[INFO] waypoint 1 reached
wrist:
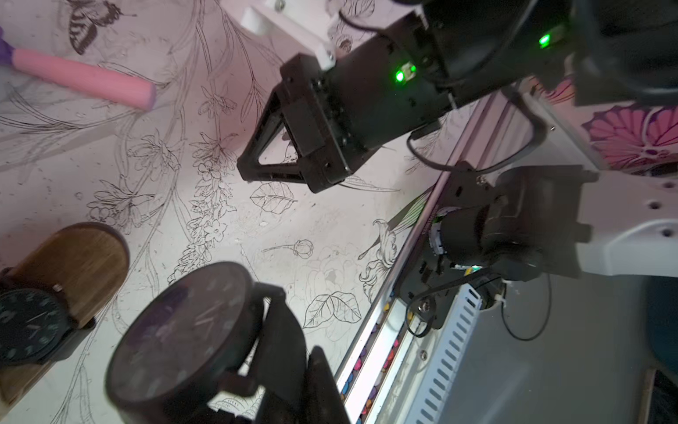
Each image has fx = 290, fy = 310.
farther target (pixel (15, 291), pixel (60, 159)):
Pixel (60, 159)
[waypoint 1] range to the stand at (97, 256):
16.9 cm
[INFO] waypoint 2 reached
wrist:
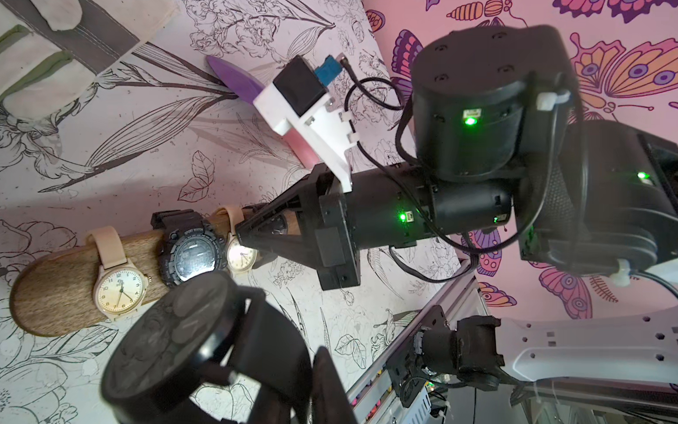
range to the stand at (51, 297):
16.7 cm
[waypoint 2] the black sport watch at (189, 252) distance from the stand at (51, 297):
8.5 cm
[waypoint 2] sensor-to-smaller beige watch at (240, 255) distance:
26.1 cm
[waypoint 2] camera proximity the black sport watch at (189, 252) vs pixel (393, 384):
The black sport watch at (189, 252)
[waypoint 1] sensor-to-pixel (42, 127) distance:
22.4 cm
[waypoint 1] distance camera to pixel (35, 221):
21.6 cm
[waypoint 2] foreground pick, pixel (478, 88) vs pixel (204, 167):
Pixel (478, 88)
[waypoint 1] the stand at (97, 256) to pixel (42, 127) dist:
15.4 cm
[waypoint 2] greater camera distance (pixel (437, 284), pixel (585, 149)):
Pixel (437, 284)
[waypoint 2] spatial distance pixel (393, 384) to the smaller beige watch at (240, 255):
35.8 cm
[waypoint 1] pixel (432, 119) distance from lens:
17.2 cm
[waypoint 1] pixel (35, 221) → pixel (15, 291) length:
11.1 cm
